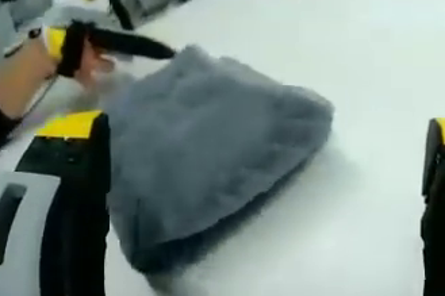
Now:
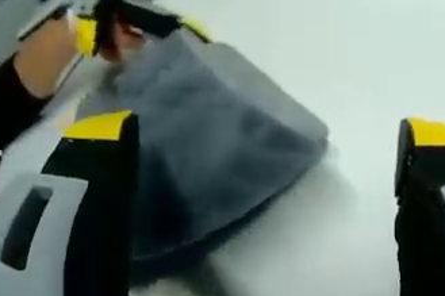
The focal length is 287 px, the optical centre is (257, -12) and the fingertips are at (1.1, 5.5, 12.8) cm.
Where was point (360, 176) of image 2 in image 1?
[364, 158]
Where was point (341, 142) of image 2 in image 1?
[342, 132]
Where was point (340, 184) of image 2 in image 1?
[345, 165]
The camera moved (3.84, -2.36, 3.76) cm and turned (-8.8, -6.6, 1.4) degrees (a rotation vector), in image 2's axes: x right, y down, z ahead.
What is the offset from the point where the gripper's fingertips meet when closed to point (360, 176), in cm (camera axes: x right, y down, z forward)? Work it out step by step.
Same point in image 1: (364, 158)
Lens distortion: too large to triangulate
Depth by eye: about 13.7 cm
Right of the camera: about 6.2 cm
Down from the camera: about 11.3 cm
From the fingertips = (right, down, depth) - fingertips = (6.2, 11.3, 13.7) - (1.1, 5.5, 12.8) = (5.1, 5.8, 0.9) cm
Between the fingers? no
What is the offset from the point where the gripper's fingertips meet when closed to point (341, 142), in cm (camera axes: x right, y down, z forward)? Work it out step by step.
Same point in image 1: (342, 132)
Lens distortion: large, but it mostly cancels out here
Corrected for the turn = (342, 132) rotated by (8.8, 6.6, -1.4) degrees = (376, 83)
Disparity in y = 83 - 142 = -59 px
Pixels from centre = 83 - (-12) = 95 px
Depth = (focal length * move down - pixels from centre * move ahead) / disparity = (287 * (-2.36) - 95 * 3.76) / (-59) = (-677.32 - 357.2) / (-59) = -1034.52 / (-59) = 17.5 cm
Right of the camera: about 5.9 cm
Down from the camera: about 10.8 cm
From the fingertips = (right, down, depth) - fingertips = (5.9, 10.8, 17.5) - (1.1, 5.5, 12.8) = (4.8, 5.3, 4.7) cm
Between the fingers? no
